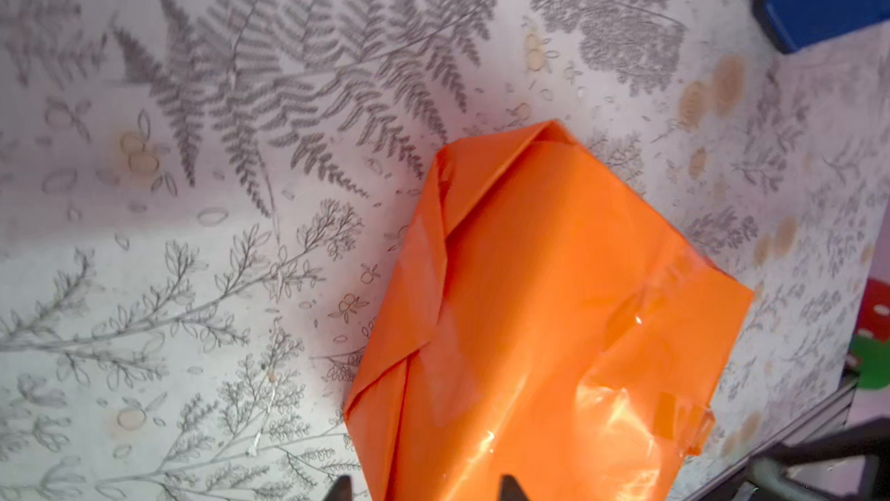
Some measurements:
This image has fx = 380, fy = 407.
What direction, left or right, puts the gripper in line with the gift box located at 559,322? right
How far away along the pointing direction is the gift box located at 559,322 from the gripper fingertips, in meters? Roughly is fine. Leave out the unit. 0.05
